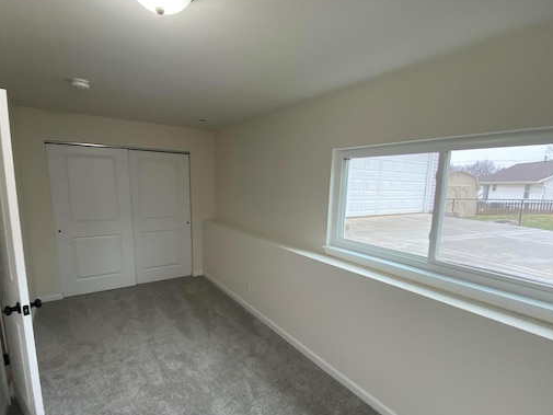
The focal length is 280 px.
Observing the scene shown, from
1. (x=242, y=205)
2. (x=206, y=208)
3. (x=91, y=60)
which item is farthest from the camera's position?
(x=206, y=208)

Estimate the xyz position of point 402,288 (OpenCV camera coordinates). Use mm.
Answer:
(784, 510, 1729)

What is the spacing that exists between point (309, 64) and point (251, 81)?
0.53 meters

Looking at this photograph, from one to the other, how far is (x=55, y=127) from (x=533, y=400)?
184 inches

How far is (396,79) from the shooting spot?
1.97 metres

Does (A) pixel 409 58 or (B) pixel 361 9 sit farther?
(A) pixel 409 58

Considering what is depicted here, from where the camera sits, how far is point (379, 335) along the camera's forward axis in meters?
1.86

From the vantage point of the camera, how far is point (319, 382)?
2.09 m

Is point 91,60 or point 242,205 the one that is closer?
point 91,60

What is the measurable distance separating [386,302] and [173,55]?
2.05 meters

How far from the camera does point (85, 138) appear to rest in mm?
3574

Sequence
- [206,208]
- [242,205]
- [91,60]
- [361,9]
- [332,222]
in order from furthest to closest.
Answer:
[206,208], [242,205], [332,222], [91,60], [361,9]

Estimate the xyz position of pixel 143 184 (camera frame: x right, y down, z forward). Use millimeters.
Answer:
(-1847, -300, 4023)

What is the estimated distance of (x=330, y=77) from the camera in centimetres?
210

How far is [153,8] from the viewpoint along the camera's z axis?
1207 mm

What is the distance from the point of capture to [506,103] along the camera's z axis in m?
1.48

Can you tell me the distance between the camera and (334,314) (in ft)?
7.18

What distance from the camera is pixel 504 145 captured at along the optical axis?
1557mm

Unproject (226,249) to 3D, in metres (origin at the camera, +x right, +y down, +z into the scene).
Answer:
(-0.68, 0.58, 3.83)

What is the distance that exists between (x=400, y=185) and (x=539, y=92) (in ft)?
3.04

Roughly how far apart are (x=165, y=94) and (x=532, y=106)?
256cm

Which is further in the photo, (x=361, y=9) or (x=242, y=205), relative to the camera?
(x=242, y=205)

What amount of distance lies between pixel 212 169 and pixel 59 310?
267cm
